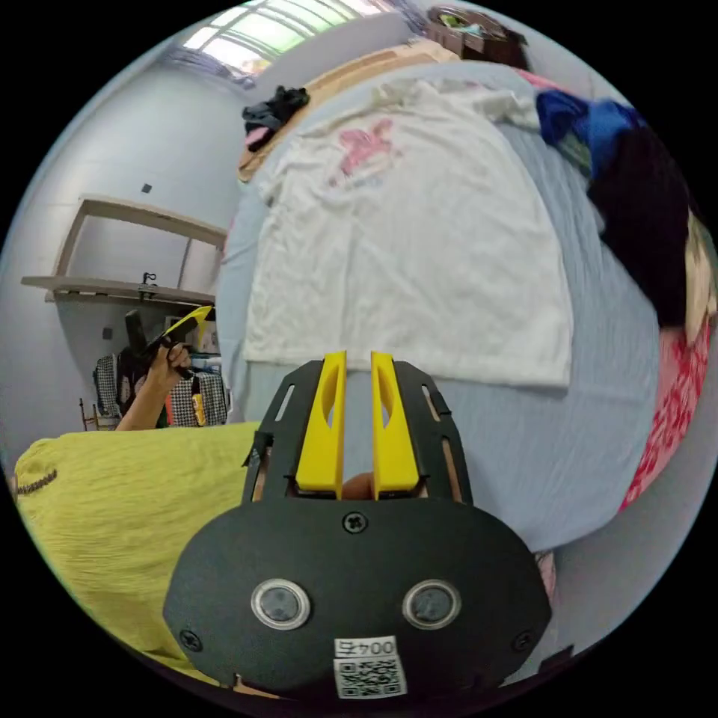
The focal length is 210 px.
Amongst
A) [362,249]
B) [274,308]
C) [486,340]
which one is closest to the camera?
[486,340]

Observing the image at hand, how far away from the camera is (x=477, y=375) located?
0.36 metres

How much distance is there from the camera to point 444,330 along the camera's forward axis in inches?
15.54

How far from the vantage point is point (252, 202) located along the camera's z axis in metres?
0.76

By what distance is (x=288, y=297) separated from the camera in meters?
0.62

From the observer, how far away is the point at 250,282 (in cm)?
74.7

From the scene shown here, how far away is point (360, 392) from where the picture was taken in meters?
0.49

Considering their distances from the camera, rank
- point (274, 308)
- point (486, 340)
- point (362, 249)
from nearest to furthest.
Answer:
1. point (486, 340)
2. point (362, 249)
3. point (274, 308)

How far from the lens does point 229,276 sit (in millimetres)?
852

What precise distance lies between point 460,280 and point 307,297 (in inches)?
16.23

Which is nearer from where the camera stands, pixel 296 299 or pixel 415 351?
pixel 415 351

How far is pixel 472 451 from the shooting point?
1.195 ft

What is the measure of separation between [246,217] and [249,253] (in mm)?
264

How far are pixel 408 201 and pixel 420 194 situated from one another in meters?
0.04

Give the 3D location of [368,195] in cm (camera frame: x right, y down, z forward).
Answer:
(3.0, -43.4, 42.8)

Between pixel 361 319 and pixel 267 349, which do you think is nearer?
pixel 361 319

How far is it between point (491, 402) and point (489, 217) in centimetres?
38.3

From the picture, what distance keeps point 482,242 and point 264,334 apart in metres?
0.69

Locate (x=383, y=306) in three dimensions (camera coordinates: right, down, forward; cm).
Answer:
(6.1, -13.6, 46.0)

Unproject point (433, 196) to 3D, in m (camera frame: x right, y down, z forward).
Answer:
(0.178, -0.391, 0.368)

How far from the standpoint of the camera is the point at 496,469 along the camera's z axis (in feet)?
1.11

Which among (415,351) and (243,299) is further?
(243,299)

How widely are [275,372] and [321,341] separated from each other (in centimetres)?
21.5
